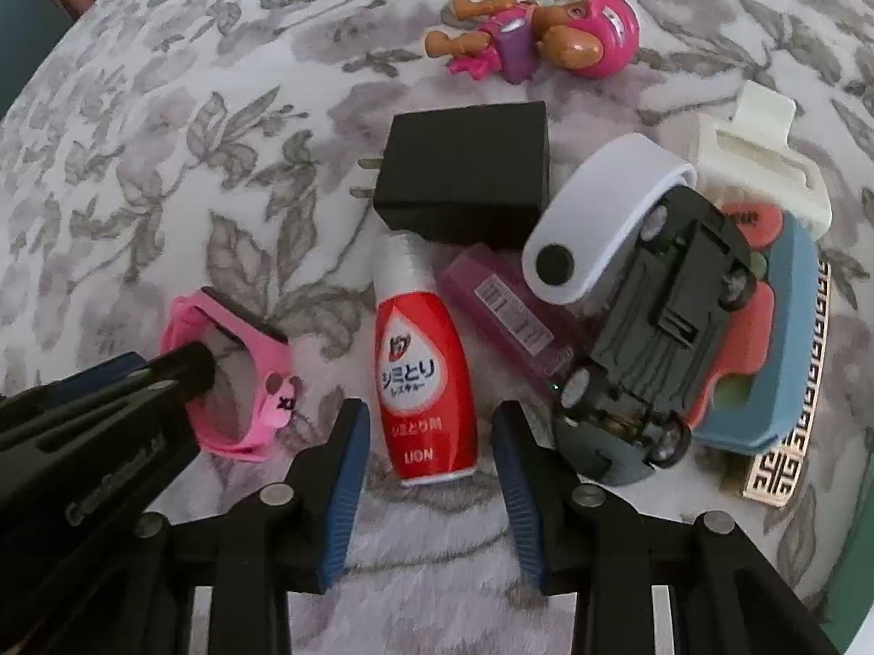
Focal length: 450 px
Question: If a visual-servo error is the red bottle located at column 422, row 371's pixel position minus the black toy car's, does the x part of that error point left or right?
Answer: left

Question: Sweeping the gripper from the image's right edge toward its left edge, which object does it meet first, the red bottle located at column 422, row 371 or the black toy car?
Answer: the black toy car

